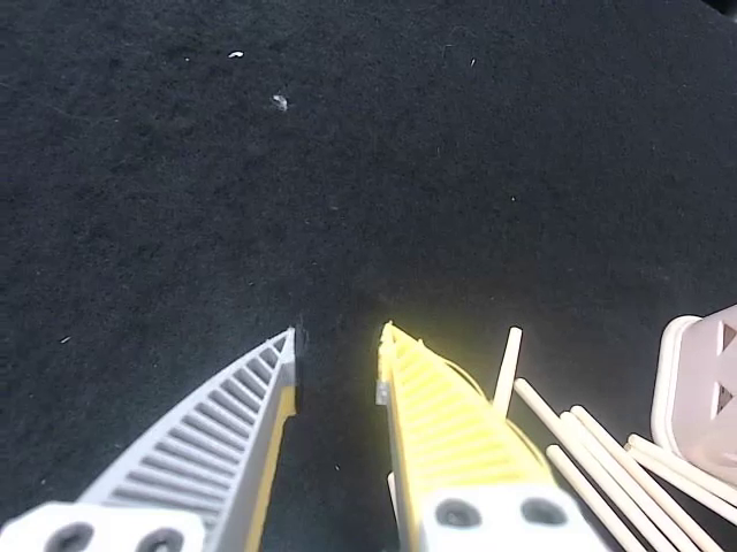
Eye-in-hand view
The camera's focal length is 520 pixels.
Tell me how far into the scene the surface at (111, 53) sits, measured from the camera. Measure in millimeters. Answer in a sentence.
The surface at (111, 53) has a depth from the camera of 217 mm.
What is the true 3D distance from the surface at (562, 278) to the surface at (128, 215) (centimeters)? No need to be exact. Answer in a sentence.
The Euclidean distance from the surface at (562, 278) to the surface at (128, 215) measures 18 cm.
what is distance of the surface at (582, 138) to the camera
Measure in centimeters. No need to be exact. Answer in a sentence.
The depth of the surface at (582, 138) is 26 cm.
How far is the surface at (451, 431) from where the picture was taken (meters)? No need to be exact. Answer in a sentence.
The camera is separated from the surface at (451, 431) by 0.10 m.
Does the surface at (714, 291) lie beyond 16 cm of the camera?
Yes.
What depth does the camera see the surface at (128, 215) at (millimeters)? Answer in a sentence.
In this image, the depth of the surface at (128, 215) is roughly 193 mm.
